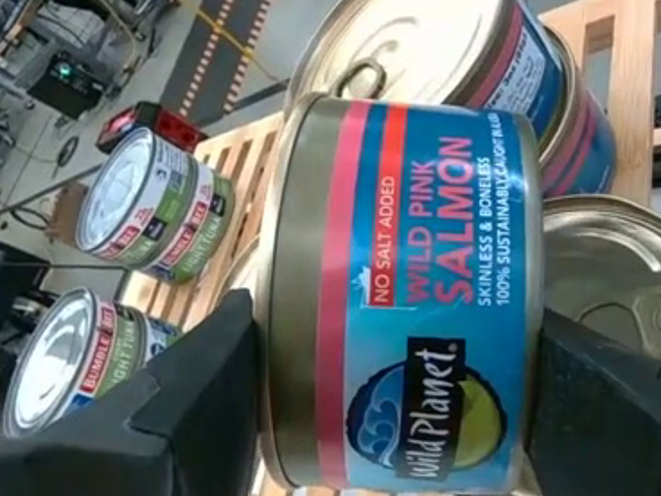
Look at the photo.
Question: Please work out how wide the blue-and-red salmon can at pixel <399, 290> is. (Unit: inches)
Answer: Approximately 1.7 inches

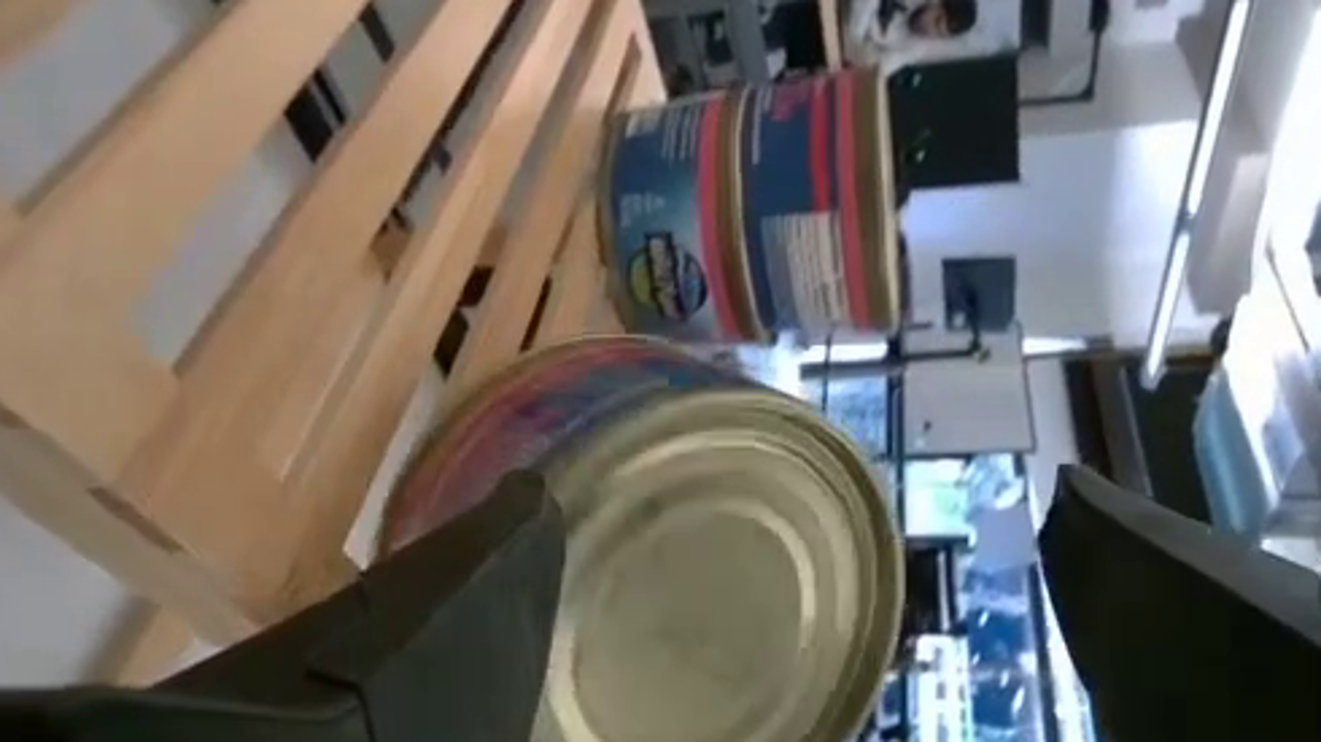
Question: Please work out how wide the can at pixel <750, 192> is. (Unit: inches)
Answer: Approximately 3.3 inches

